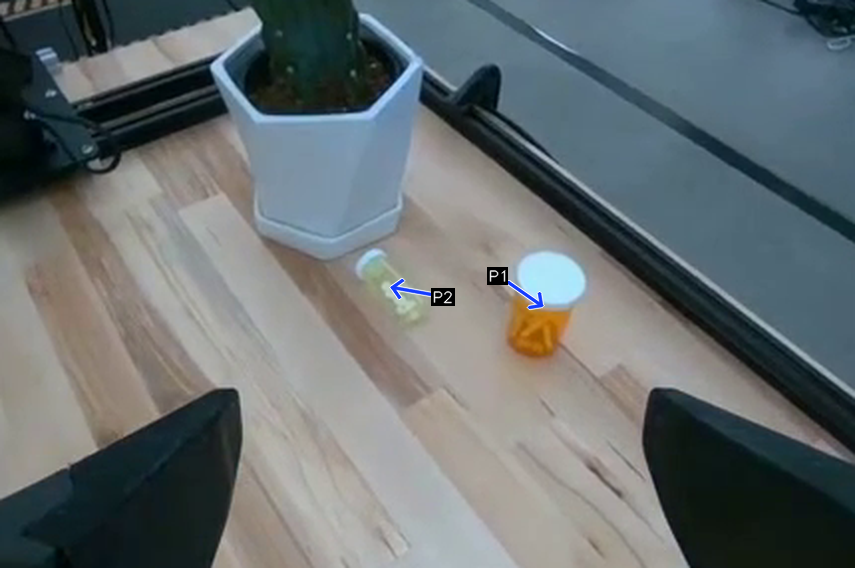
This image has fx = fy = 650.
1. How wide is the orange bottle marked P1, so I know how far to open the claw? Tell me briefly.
Probably around 3.9 cm.
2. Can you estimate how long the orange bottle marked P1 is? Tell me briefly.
around 7.4 cm
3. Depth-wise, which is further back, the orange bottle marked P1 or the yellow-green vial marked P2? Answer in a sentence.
The yellow-green vial is farther.
